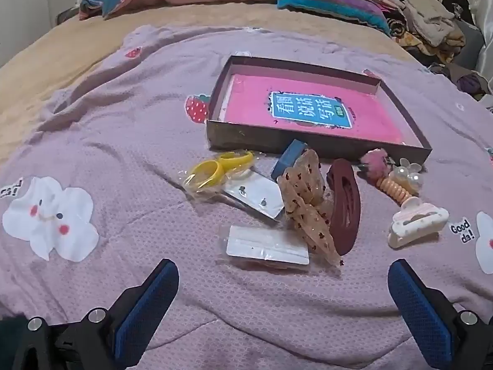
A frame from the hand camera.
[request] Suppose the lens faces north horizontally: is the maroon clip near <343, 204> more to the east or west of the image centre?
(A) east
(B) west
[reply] (A)
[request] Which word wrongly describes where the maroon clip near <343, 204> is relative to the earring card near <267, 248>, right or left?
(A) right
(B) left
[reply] (B)
